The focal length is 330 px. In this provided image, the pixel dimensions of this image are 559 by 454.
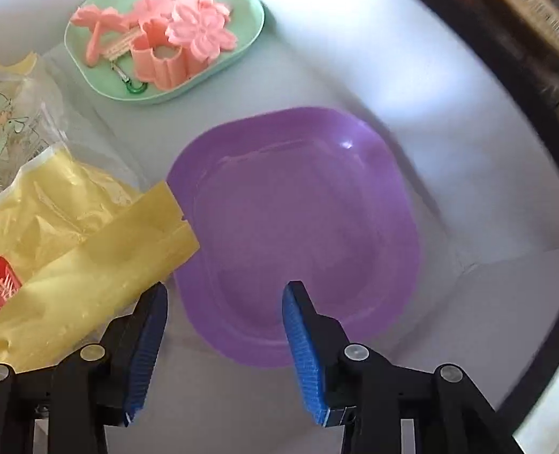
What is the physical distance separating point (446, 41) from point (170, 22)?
0.515ft

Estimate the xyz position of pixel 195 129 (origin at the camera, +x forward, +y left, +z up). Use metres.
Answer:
(0.187, 0.049, 0.058)

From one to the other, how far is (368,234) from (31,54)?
0.238 m

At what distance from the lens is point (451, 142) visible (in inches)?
6.24

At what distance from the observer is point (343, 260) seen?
17.6 cm

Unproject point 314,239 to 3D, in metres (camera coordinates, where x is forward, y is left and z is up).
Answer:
(0.177, -0.019, -0.007)

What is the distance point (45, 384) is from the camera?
0.059m

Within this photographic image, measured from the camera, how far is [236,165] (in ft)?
0.589

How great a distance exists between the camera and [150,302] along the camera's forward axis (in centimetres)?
9.5

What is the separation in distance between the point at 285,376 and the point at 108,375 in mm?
121

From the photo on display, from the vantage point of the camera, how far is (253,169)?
0.181m

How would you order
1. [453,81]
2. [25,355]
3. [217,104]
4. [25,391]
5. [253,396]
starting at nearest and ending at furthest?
[25,391] → [25,355] → [453,81] → [253,396] → [217,104]

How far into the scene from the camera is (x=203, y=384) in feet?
0.533

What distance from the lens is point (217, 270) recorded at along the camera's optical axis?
167mm

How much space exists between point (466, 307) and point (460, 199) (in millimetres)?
72

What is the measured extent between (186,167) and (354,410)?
0.140 metres

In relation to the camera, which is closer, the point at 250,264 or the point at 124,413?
the point at 124,413

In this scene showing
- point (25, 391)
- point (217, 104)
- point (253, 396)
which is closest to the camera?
point (25, 391)

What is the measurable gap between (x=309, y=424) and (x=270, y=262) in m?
0.099

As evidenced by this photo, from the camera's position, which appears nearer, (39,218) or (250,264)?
(39,218)

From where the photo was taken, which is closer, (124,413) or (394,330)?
(124,413)

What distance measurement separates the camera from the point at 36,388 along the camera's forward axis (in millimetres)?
57

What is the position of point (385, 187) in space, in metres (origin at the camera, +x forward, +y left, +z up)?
(0.185, -0.062, 0.022)
